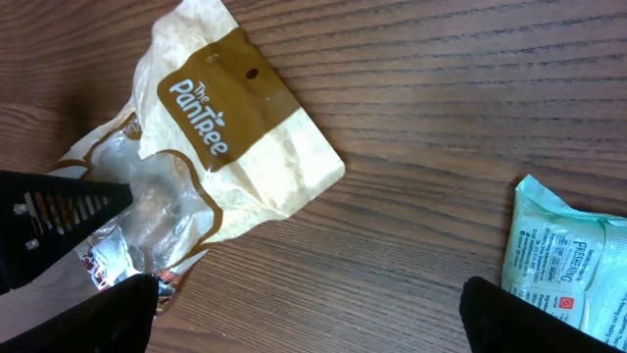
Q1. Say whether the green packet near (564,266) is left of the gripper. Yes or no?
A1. no

